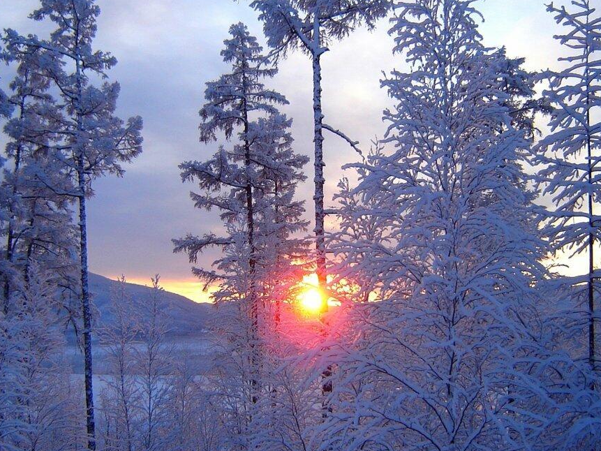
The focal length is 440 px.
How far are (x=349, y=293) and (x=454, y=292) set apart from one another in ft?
8.76

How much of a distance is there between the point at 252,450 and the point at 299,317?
383 cm

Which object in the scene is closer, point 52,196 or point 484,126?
point 484,126

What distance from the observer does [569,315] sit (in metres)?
7.61

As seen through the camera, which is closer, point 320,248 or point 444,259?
point 444,259

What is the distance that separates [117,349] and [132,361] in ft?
2.27

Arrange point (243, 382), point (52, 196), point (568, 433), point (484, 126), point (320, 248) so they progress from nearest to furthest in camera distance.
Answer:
point (568, 433)
point (484, 126)
point (320, 248)
point (243, 382)
point (52, 196)

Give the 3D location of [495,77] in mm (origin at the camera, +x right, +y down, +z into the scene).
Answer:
(2950, -2206, 6689)

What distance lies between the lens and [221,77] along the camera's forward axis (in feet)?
62.2

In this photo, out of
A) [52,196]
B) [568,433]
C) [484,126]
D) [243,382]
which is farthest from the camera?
[52,196]

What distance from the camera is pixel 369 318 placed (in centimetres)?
696

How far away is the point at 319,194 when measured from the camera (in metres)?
10.7

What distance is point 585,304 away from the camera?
8126mm

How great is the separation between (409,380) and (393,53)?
5.45 metres

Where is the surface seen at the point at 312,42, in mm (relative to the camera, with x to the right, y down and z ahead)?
(325, -4671, 11589)

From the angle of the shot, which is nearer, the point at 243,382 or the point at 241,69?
the point at 243,382

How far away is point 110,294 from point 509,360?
46.3 feet

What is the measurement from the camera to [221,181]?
18493mm

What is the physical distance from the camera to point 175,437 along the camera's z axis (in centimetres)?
1562

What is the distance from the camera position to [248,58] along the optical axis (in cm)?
1867

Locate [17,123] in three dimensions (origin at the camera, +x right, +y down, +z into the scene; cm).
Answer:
(-1094, -390, 1764)

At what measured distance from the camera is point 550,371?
769cm

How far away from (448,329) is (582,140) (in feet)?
16.0
